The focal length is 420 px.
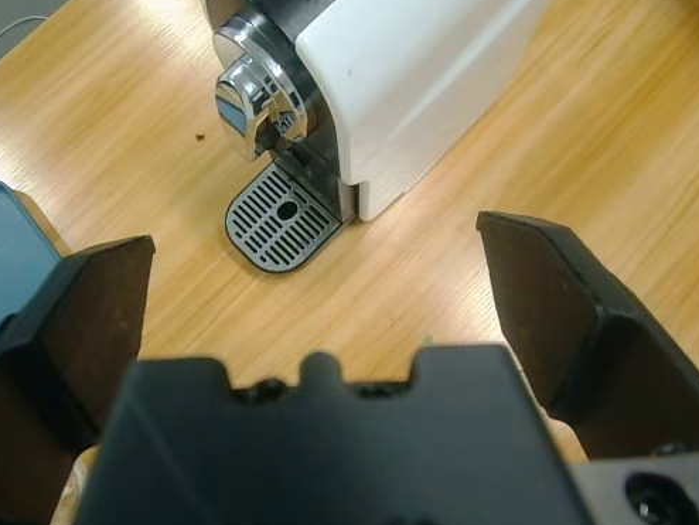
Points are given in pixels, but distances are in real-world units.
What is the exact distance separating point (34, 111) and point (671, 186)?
0.604m

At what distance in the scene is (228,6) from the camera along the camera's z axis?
0.186m

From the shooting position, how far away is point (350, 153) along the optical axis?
22.8cm

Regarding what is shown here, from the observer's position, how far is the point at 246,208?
35.2cm

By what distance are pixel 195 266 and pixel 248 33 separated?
233 mm

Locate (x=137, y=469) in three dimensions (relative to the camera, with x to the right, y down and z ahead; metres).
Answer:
(-0.024, 0.023, 0.045)

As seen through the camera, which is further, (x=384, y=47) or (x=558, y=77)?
(x=558, y=77)

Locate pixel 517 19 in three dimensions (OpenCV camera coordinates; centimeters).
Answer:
(10.2, -14.9, 26.6)

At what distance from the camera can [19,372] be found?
0.069 metres

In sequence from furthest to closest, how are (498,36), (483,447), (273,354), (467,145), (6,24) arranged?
(6,24) > (467,145) > (273,354) > (498,36) > (483,447)

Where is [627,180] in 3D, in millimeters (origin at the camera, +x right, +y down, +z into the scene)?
(237, -70, 378)

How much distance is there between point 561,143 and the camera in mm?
387

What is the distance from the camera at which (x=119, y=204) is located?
383mm

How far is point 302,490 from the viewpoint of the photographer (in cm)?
4.4

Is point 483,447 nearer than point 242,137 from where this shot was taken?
Yes

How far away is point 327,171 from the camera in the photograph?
0.883 ft

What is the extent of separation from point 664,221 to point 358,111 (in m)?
0.311

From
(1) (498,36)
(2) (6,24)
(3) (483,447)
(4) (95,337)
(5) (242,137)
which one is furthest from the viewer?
(2) (6,24)

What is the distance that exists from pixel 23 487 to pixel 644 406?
4.25 inches

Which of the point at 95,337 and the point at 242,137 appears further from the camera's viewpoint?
the point at 242,137

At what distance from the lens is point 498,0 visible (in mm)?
235

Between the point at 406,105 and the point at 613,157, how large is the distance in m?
0.245

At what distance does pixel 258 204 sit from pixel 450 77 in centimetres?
17.9
